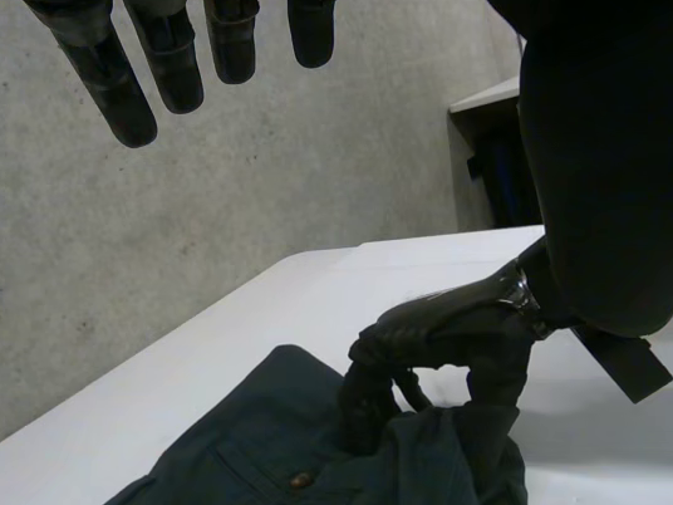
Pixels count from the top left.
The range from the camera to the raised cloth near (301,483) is 0.327 metres.
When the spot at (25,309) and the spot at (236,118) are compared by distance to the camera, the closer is the spot at (25,309).
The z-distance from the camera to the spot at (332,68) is 1.175 metres.
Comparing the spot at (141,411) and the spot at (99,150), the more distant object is the spot at (99,150).
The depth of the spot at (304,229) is 1.063 metres.
